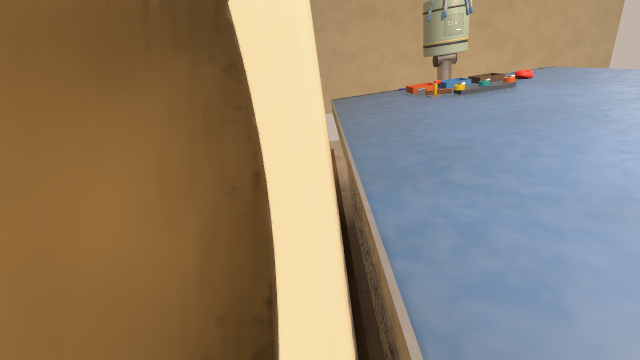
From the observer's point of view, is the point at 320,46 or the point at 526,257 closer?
the point at 526,257

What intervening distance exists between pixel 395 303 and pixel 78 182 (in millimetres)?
298

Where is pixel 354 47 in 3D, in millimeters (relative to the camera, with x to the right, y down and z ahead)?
(701, -2694, 5735)

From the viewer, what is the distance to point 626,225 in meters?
0.372

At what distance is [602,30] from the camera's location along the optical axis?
18.486 ft

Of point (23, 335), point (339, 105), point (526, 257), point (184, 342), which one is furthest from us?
point (339, 105)

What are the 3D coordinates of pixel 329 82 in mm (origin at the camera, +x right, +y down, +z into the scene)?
(202, -2072, 5996)

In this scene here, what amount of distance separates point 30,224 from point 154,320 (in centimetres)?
6.5

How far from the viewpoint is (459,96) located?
1363 millimetres

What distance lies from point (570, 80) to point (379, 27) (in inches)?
196.09

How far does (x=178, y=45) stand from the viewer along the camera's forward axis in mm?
175

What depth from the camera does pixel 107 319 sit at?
98mm

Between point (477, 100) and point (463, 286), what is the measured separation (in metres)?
1.137

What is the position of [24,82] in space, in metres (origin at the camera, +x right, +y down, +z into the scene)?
(-0.085, -0.028, 0.081)

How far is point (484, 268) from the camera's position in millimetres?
340

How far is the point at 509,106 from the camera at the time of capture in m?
1.042

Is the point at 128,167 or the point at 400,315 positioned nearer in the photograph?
the point at 128,167

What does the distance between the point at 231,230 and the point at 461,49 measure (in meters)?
2.145

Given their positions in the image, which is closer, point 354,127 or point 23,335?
point 23,335

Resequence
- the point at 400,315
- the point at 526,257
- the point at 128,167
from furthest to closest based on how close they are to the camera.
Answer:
the point at 526,257
the point at 400,315
the point at 128,167

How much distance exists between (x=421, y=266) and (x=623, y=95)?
114.5 cm

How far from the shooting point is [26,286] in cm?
7.5

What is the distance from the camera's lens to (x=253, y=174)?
0.981ft
